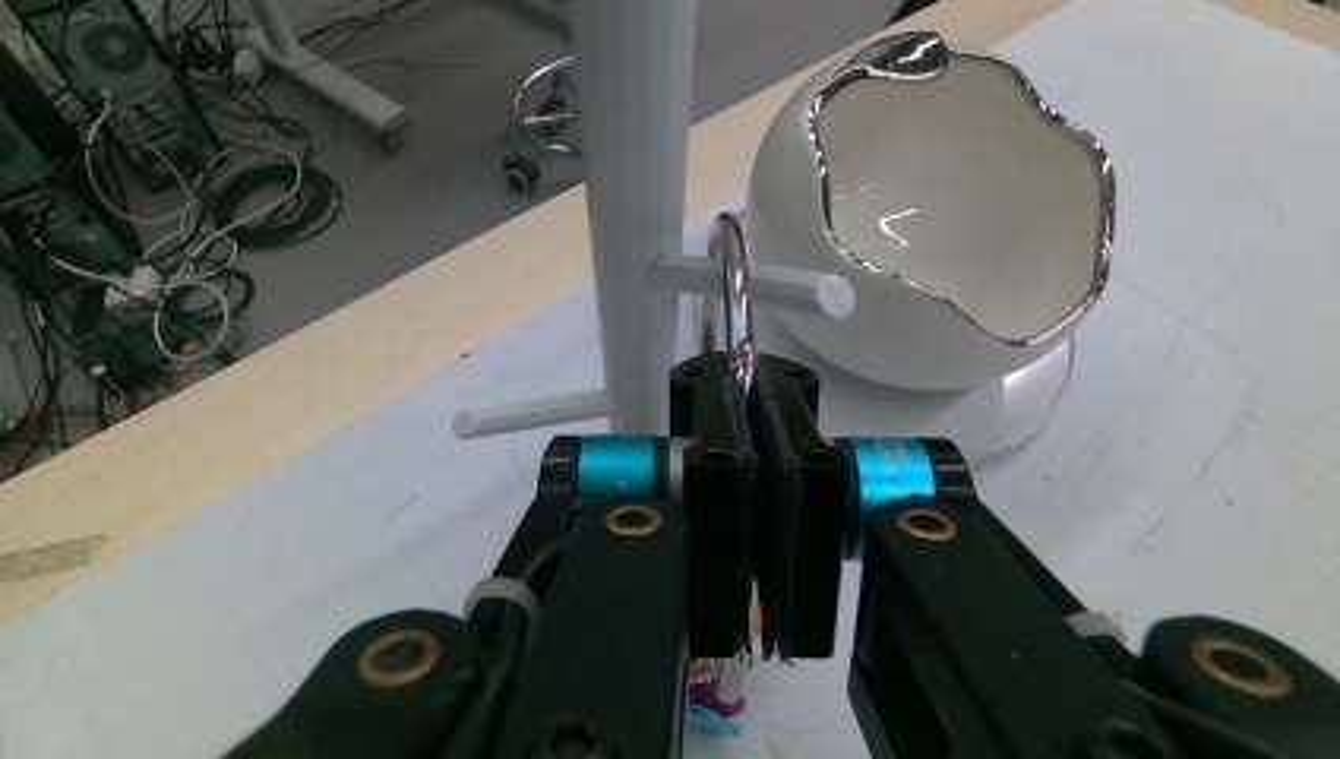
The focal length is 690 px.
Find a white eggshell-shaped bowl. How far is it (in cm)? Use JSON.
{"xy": [933, 191], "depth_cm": 29.1}
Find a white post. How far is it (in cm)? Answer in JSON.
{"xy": [630, 33], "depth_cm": 10.7}
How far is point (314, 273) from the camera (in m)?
1.222
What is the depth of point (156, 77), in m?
1.178
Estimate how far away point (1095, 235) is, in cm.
25.5
